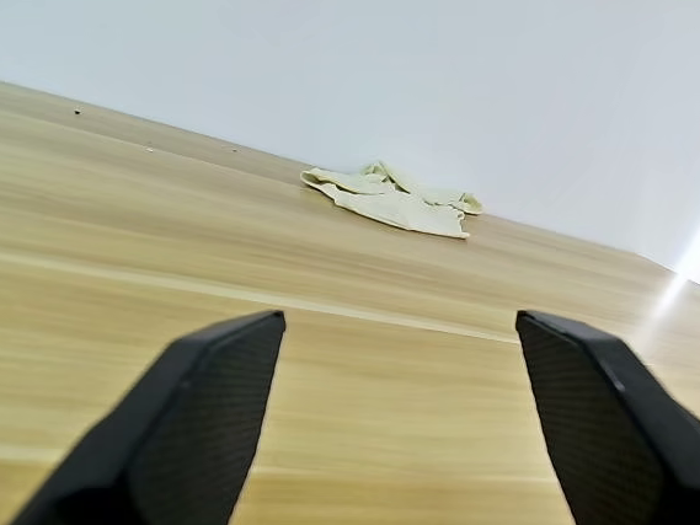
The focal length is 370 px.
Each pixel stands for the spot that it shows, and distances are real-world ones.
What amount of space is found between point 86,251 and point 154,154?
26.8 cm

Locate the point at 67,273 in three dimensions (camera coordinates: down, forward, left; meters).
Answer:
(0.007, 0.226, 0.166)

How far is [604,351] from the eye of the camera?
0.212 feet

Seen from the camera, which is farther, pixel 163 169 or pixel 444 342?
pixel 163 169

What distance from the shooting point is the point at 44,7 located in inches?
19.64

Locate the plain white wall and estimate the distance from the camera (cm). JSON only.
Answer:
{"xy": [336, 64], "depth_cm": 57.2}

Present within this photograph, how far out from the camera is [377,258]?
0.376 m

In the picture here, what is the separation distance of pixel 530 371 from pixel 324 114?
0.576 meters

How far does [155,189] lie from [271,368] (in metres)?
0.344

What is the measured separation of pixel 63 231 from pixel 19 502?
0.665 ft

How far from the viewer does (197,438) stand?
0.061 meters

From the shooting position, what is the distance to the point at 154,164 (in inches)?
17.64

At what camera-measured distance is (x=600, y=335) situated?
0.228ft

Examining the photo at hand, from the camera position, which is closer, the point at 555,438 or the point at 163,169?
the point at 555,438

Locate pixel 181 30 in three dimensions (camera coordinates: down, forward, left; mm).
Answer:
(-305, 528, 222)

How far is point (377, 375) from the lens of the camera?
0.212m

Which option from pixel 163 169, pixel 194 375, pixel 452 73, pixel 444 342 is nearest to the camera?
pixel 194 375

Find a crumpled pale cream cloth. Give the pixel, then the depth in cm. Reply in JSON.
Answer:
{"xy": [389, 198], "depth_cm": 56.9}

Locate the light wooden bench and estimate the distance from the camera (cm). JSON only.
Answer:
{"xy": [336, 382], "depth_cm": 19.8}

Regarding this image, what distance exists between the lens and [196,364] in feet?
0.205
